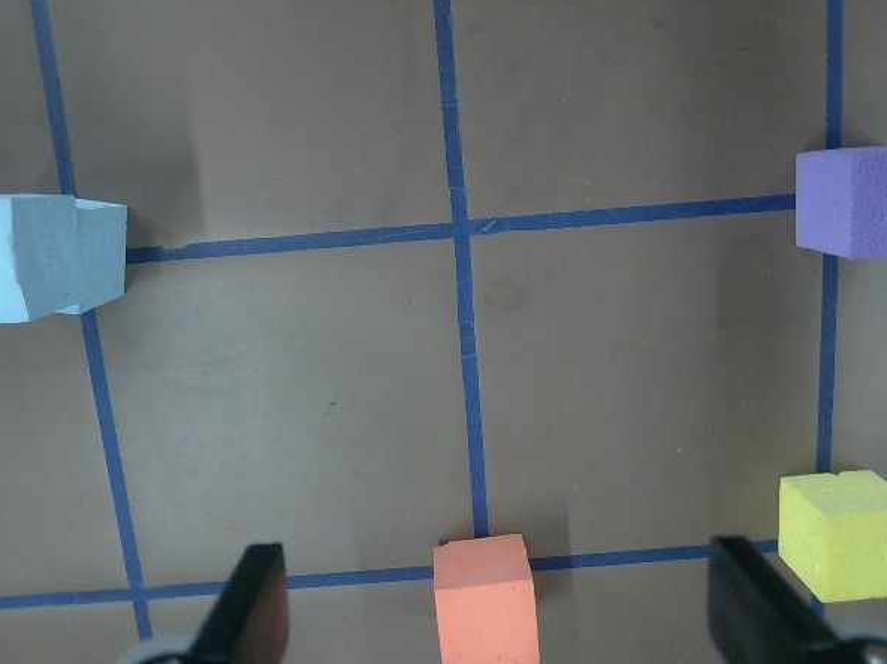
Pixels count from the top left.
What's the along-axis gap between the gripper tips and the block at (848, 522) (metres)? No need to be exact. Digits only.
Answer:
0.25
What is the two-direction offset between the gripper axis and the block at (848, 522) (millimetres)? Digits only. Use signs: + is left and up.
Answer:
(-233, -102)
